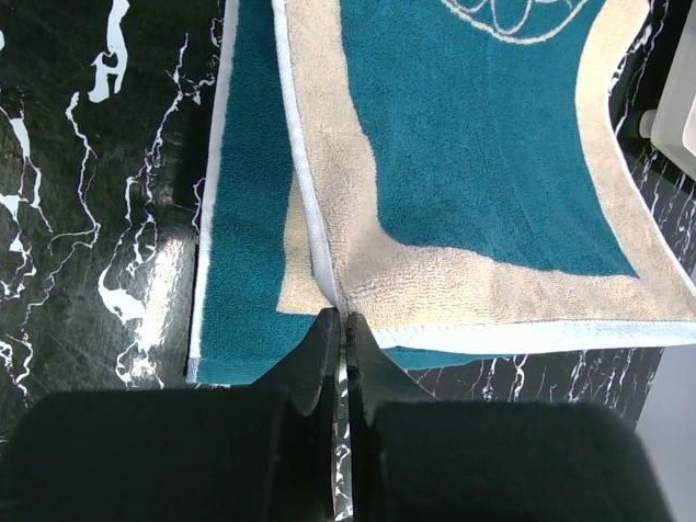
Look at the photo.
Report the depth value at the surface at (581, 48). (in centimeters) Somewhere near 36.6 cm.
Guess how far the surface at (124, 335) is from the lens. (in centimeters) Depth: 23.6 cm.
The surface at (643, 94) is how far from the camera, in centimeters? About 46.5 cm.
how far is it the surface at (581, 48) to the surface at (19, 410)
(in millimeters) ~477 mm
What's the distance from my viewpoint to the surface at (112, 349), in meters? Approximately 0.234 m.
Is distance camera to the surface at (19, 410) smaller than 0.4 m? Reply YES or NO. YES
